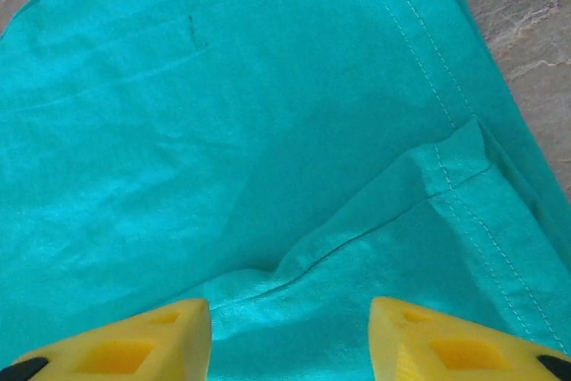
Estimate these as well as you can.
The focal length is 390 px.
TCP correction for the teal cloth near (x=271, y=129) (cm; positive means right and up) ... -0.7, 2.3
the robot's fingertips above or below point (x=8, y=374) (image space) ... above
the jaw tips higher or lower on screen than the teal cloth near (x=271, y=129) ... lower
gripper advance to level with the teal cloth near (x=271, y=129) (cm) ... 6.9
